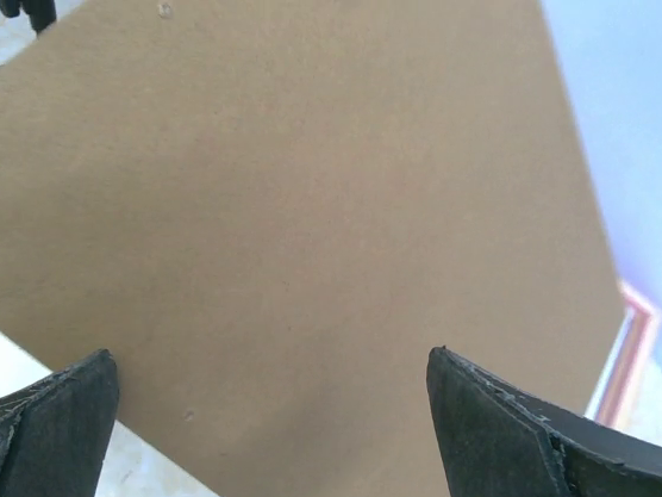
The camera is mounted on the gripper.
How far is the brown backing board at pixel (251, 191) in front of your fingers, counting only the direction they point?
Looks like 53 mm.
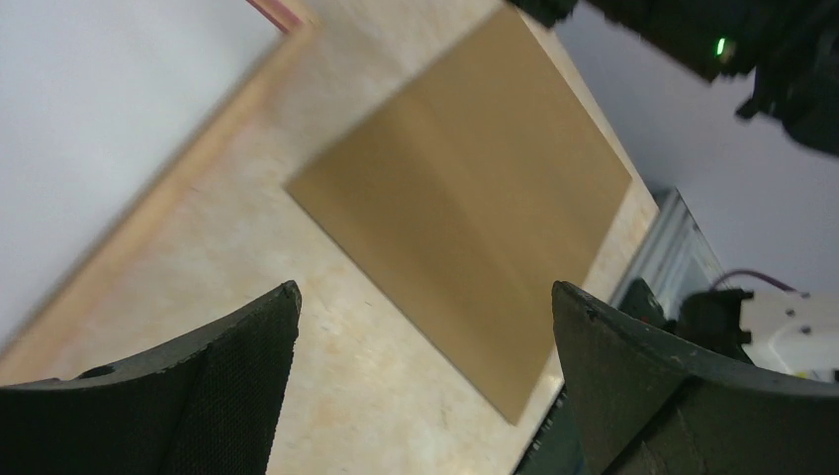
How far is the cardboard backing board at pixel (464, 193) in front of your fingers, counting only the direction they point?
Looks like 235 mm.
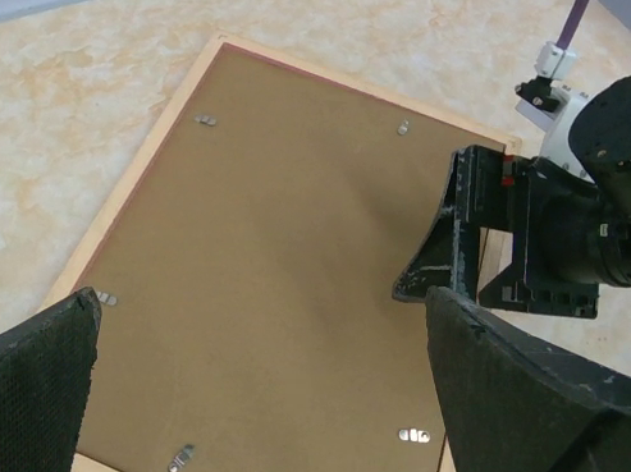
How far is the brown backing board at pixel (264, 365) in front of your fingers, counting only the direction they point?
Looks like 119 mm.
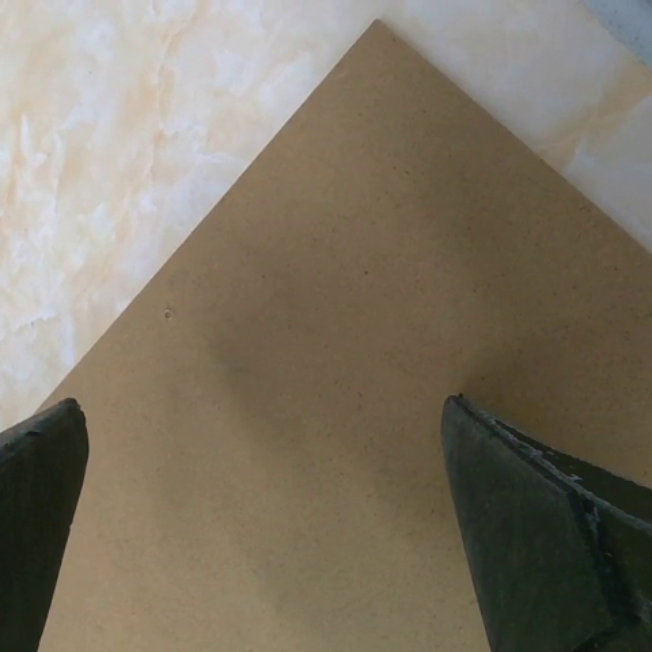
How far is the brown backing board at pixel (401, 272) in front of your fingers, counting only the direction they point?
Looks like 37 mm.
